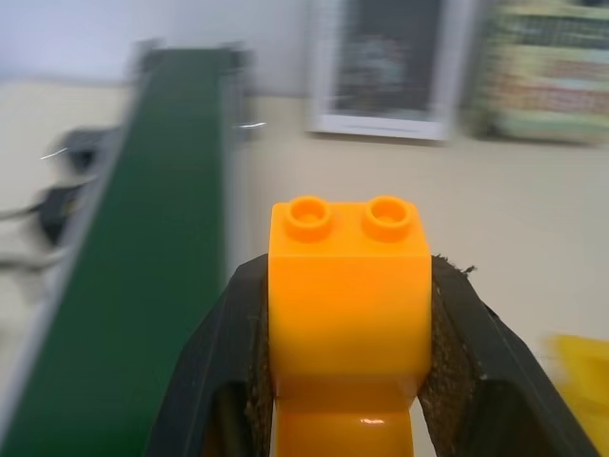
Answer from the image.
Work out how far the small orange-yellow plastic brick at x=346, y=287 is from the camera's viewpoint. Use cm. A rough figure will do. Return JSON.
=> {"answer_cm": 7}
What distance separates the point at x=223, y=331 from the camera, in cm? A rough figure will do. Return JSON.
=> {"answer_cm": 6}
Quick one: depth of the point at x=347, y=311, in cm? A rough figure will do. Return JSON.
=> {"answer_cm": 7}
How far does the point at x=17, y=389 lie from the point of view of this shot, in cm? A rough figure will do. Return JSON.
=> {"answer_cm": 14}
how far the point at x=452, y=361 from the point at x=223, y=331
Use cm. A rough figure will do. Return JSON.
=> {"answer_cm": 4}
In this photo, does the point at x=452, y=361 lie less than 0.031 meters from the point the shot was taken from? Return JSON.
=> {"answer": false}
